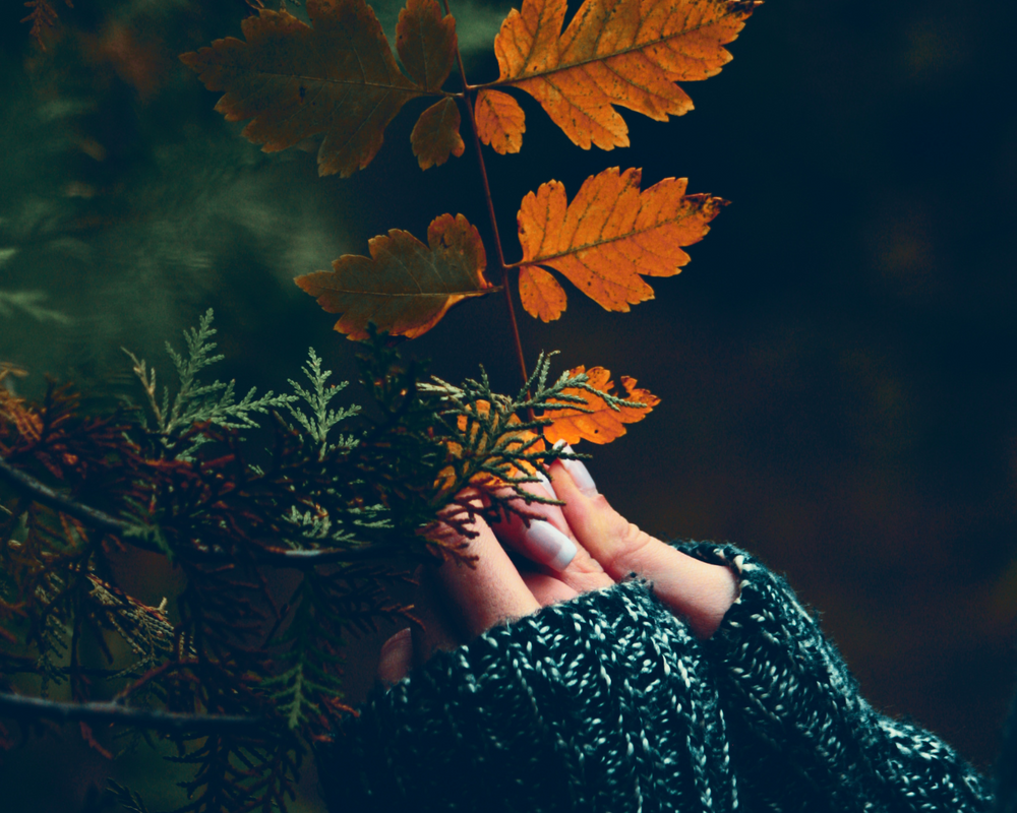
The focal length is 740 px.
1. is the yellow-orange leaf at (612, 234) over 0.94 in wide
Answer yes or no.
yes
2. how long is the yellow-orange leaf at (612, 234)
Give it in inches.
It's about 2.4 in long.
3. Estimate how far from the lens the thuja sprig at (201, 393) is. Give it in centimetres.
Its depth is about 20.5 cm.
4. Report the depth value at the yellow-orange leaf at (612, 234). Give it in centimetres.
Roughly 21.9 cm from the viewpoint.
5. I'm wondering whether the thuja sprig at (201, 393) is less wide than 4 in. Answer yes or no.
yes
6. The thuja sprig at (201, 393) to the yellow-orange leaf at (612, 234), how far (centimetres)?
I'd say 12.6 cm.
